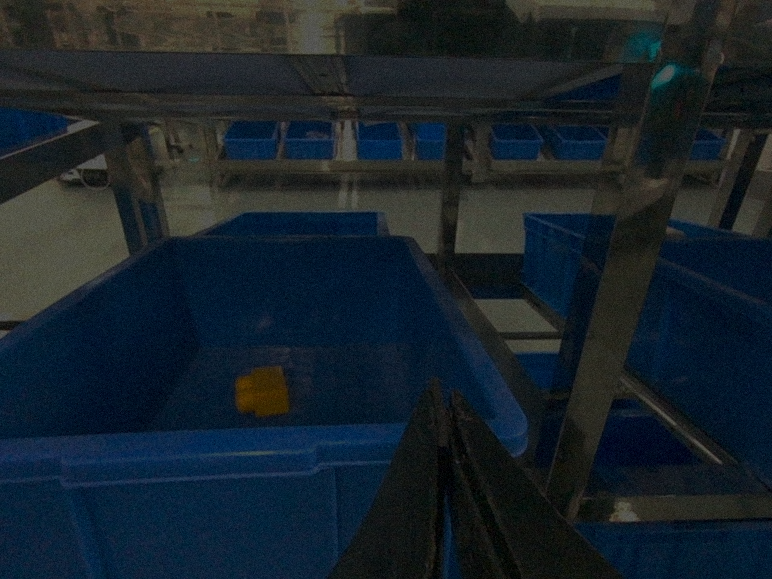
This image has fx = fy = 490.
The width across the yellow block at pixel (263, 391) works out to 6.0 cm.
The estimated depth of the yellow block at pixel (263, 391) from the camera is 55.7 cm.
